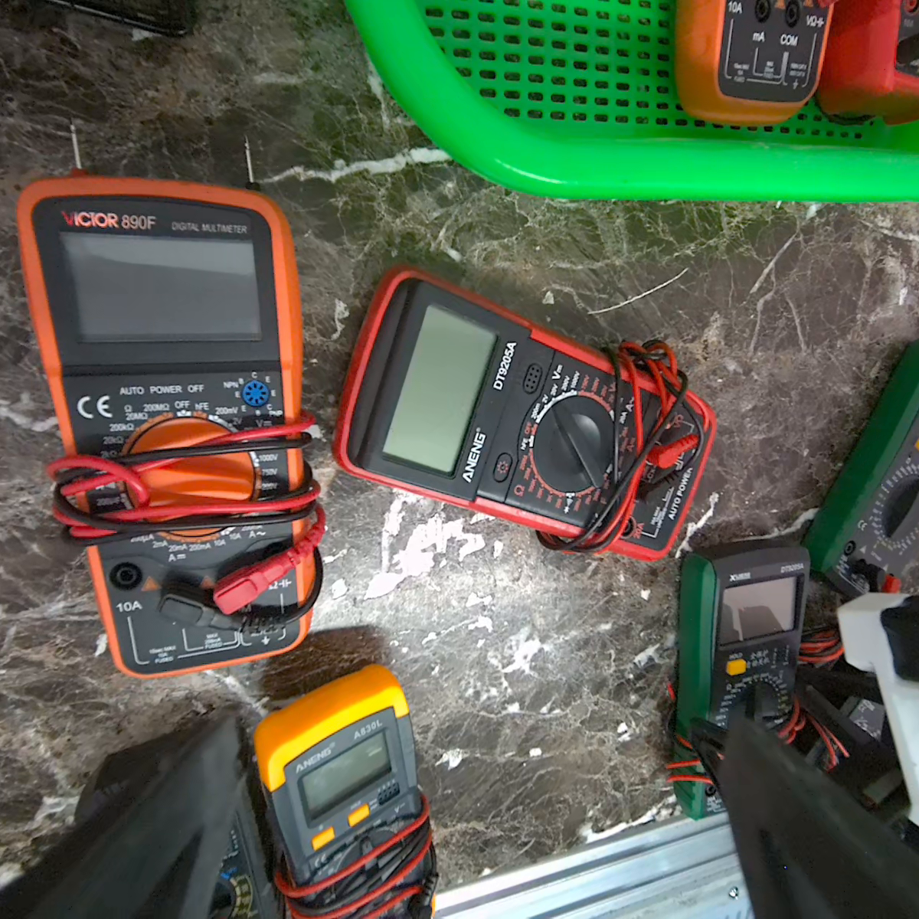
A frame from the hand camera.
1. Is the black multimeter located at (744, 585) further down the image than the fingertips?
No
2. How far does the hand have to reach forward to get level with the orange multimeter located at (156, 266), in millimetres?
114 millimetres
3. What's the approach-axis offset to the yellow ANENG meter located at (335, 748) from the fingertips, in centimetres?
8.9 centimetres
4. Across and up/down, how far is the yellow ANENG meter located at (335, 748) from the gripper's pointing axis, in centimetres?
Left by 6.5 centimetres and down by 12.5 centimetres
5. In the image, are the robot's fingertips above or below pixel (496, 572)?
Below
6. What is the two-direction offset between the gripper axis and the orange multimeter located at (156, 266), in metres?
Left by 0.105 metres and up by 0.065 metres
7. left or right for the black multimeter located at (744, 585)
Right
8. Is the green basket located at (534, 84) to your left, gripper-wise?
No
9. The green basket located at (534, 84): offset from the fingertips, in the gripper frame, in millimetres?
Right by 24 millimetres, up by 124 millimetres and forward by 212 millimetres
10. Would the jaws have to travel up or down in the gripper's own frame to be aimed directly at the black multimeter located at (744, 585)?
Down
